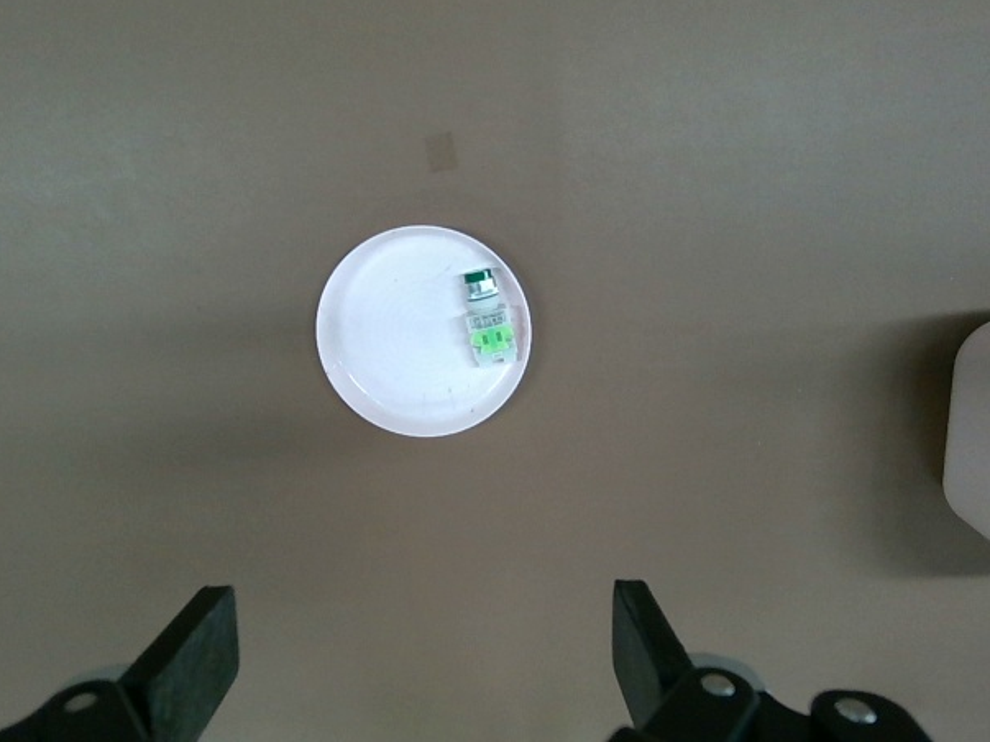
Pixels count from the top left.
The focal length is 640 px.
(1) Which horizontal and vertical shift centers the end effector on the pink plate at pixel (381, 338)?
A. left: 0.068 m, down: 0.041 m
B. right: 0.068 m, up: 0.041 m
C. left: 0.068 m, up: 0.041 m
D. right: 0.068 m, down: 0.041 m
Solution: C. left: 0.068 m, up: 0.041 m
(2) depth from camera for the pink plate at pixel (381, 338)
A. 0.565 m
B. 0.346 m
Solution: A. 0.565 m
